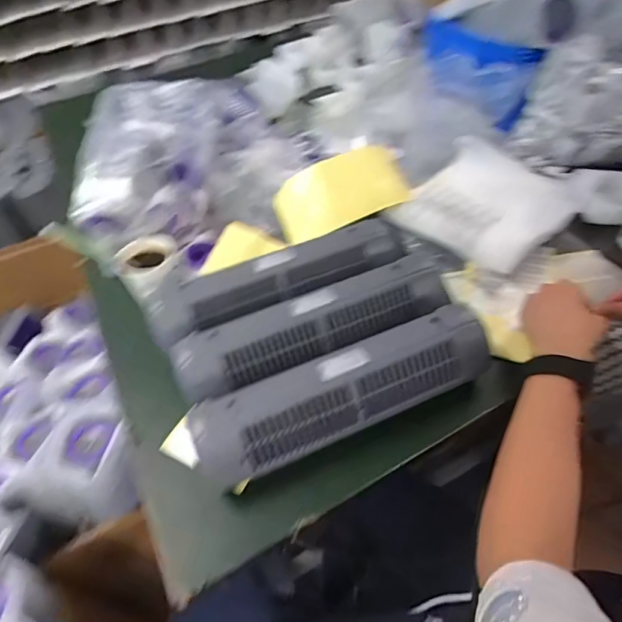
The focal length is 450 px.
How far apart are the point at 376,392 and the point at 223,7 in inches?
79.52

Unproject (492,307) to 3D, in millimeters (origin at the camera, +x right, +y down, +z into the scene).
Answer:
(231, -5, 574)

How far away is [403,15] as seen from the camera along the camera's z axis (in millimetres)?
1158

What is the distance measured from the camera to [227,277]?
536 millimetres

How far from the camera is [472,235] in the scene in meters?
0.617

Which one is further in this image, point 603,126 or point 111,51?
point 111,51

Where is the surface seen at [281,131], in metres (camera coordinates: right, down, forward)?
(-0.057, -0.353, 0.889)

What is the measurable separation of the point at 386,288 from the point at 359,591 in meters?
0.349

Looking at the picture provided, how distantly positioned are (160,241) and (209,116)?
30.0 centimetres

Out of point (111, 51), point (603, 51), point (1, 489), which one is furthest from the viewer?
point (111, 51)

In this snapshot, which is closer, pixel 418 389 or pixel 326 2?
pixel 418 389

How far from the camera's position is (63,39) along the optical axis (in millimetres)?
1641

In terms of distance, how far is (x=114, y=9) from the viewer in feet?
5.437

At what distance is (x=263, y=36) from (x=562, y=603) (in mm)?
2202

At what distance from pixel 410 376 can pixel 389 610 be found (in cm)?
28.1

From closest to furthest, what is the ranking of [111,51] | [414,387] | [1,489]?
[414,387] < [1,489] < [111,51]

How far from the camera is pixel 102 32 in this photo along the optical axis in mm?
1680

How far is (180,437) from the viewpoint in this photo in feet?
1.523

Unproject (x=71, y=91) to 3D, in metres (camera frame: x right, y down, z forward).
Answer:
(-0.922, -0.844, 1.734)

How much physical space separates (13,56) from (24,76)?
0.075 meters

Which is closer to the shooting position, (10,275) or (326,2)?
(10,275)

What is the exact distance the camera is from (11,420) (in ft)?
2.114

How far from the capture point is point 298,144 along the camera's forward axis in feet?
2.879
